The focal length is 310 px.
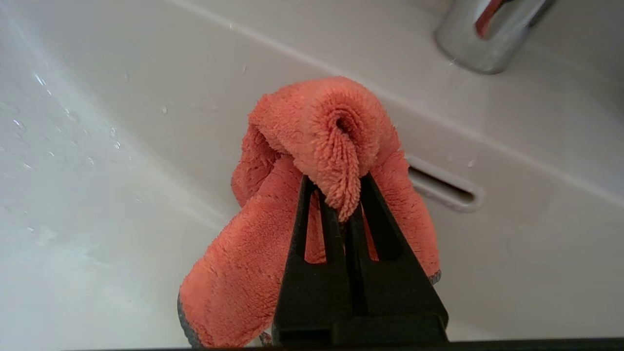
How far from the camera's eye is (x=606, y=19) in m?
0.199

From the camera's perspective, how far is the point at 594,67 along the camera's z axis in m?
0.216

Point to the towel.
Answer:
[312,146]

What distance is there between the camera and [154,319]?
0.162 m

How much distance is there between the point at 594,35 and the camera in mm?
206

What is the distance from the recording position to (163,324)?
0.162 metres
